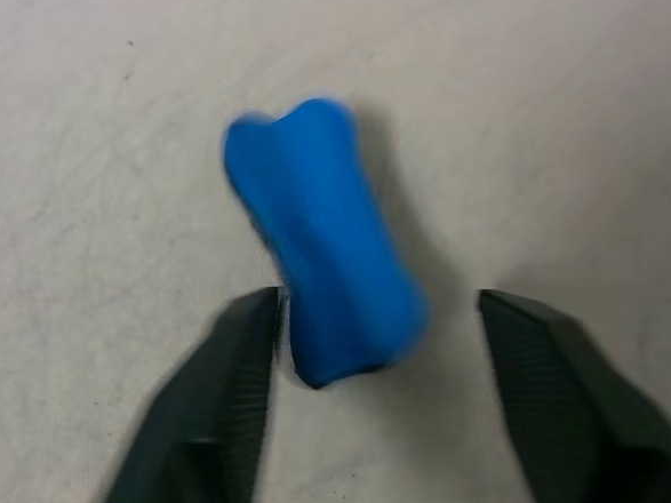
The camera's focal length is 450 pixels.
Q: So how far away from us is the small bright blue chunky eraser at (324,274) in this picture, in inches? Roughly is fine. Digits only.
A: 4
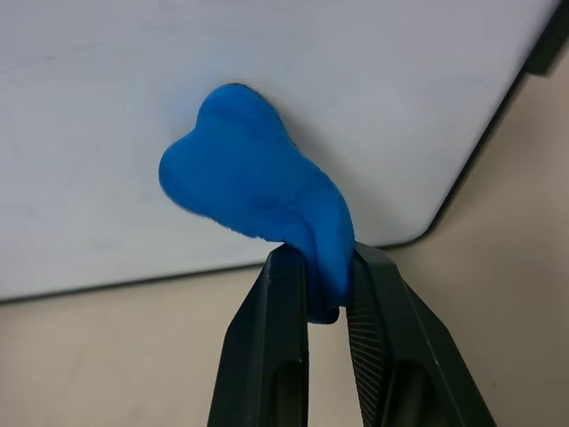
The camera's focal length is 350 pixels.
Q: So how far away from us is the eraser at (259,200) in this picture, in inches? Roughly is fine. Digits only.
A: 3
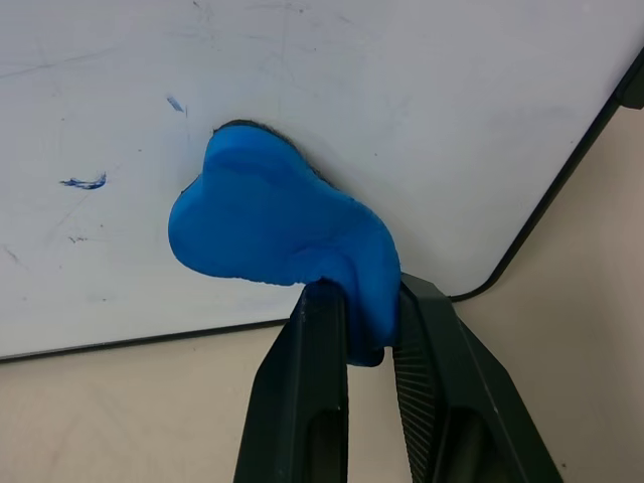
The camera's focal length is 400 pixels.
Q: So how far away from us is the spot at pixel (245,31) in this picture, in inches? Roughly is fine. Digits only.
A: 3
